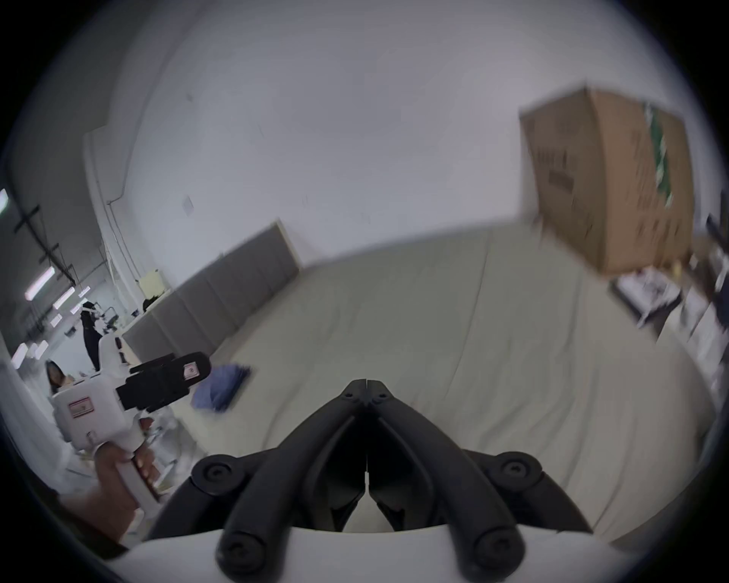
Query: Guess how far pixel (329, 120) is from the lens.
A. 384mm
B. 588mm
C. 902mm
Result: C.
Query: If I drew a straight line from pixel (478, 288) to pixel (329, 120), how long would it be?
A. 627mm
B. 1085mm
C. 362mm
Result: B.
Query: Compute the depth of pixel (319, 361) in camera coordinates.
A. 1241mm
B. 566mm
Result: B.
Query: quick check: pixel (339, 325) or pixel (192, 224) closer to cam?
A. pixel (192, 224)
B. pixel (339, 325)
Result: B.
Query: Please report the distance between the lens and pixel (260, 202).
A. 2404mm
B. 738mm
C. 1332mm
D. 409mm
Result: C.
